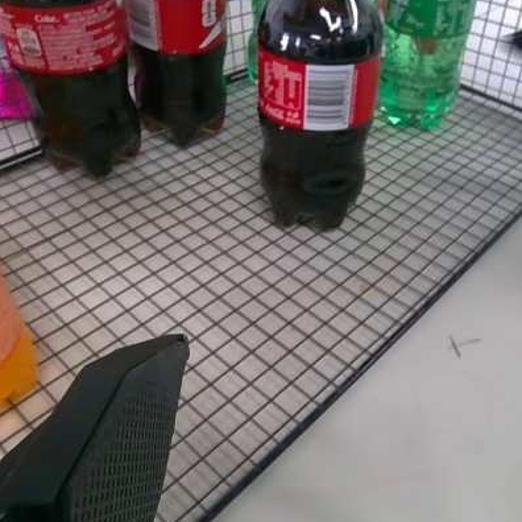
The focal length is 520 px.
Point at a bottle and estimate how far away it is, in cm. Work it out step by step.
Position in the image: (61, 27)
Edge pixels: (24, 84), (126, 51)
Size in the image = √((126 - 24)² + (84 - 51)²) = 107 px
Actual size ≈ 5.5 cm
Distance from the camera = focal length · actual size / size in the image = 520 · 5.5 / 107 = 26.7 cm
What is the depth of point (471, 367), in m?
0.242
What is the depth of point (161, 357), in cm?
8.9
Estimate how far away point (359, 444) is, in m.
0.212
